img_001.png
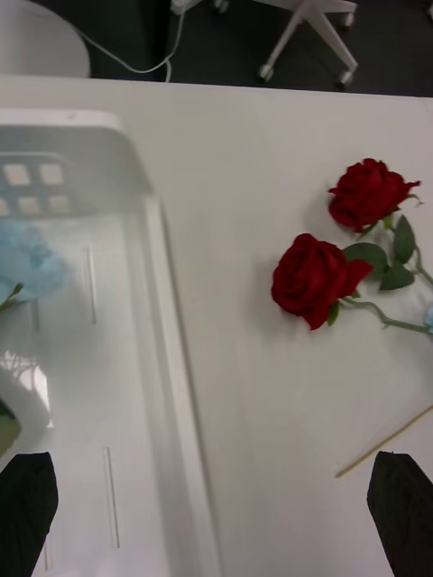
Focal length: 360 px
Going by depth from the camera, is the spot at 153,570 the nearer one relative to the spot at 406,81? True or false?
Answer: True
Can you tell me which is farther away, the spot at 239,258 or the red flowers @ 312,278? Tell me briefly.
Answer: My answer is the spot at 239,258.
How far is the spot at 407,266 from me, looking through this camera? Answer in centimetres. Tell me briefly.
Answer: That's 43.3 centimeters.
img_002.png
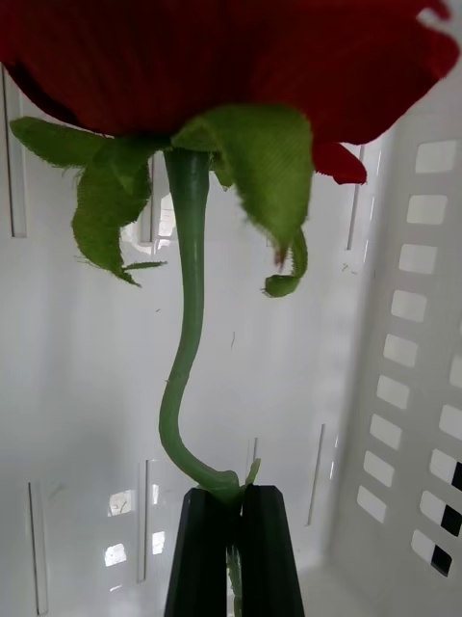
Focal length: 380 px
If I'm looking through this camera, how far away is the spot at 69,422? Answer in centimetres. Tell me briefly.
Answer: Depth: 16.3 centimeters.
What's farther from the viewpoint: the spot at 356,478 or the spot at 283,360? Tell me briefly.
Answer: The spot at 356,478 is further.
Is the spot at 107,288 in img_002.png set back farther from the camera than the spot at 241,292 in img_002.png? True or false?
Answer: False
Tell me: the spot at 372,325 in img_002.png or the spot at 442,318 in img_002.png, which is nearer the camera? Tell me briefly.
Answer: That would be the spot at 442,318 in img_002.png.
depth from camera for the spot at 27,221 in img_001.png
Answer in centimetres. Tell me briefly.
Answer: 32.1 centimeters.
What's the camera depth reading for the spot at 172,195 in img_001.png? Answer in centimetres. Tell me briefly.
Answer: Around 38.6 centimeters.
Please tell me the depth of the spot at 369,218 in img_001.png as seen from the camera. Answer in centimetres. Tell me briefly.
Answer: Its depth is about 38.5 centimeters.
